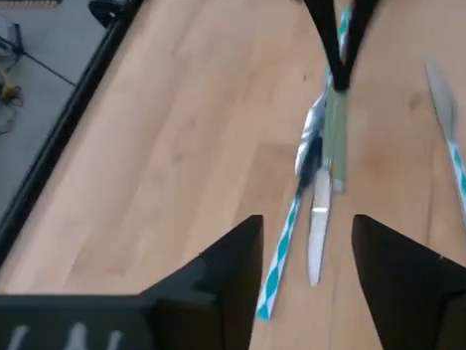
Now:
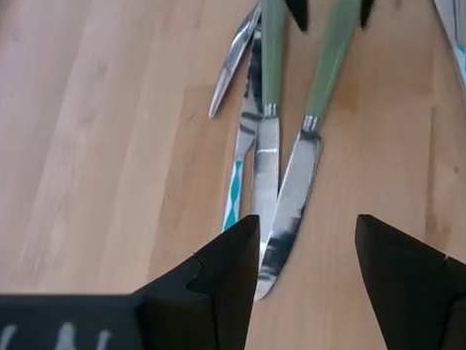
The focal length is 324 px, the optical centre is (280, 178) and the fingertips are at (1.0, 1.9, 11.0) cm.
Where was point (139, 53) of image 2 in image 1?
[223, 113]
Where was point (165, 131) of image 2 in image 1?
[240, 172]
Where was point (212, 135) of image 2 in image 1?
[275, 180]
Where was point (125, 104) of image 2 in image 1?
[209, 149]
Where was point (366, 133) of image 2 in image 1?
[385, 191]
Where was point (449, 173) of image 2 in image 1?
[441, 223]
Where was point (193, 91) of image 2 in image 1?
[264, 146]
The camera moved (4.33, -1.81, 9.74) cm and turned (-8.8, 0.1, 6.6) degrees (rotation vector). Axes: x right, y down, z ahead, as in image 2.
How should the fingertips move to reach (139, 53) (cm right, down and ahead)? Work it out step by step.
In image 1: (223, 113)
Lens distortion: small
With the camera's turn undone = (223, 113) rotated by (8.8, -0.1, -6.6) degrees = (210, 67)
Disparity in x = 210 − 139 = 71 px
Pixels from centre = 210 − 280 = -70 px
Depth = (focal length × move right − pixels from centre × move ahead) ÷ disparity = (324 × 4.33 − (-70) × 9.74) ÷ 71 = (1402.92 − (-681.8)) ÷ 71 = 2084.72 ÷ 71 = 29.4 cm
Right of the camera ≈ -12.9 cm
Down from the camera ≈ -11.5 cm
From the fingertips = (right, down, depth) − fingertips = (-12.9, -11.5, 29.4) − (1.0, 1.9, 11.0) = (-13.9, -13.4, 18.4) cm
Would closing now pinch that exact spot? no
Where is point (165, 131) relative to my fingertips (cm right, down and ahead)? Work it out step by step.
In image 1: (240, 172)
Lens distortion: small
With the camera's turn undone = (240, 172) rotated by (8.8, -0.1, -6.6) degrees = (236, 127)
Disparity in x = 236 − 165 = 71 px
Pixels from centre = 236 − 280 = -44 px
Depth = (focal length × move right − pixels from centre × move ahead) ÷ disparity = (324 × 4.33 − (-44) × 9.74) ÷ 71 = (1402.92 − (-428.56)) ÷ 71 = 1831.48 ÷ 71 = 25.8 cm
Right of the camera = (x − centre x) × depth ÷ focal length = (165 − 280) × 25.8 ÷ 324 = -9.2 cm
Down from the camera = (y − centre y) × depth ÷ focal length = (131 − 178) × 25.8 ÷ 324 = -3.7 cm
From the fingertips = (right, down, depth) − fingertips = (-9.2, -3.7, 25.8) − (1.0, 1.9, 11.0) = (-10.2, -5.6, 14.8) cm
Would closing now pinch that exact spot? no
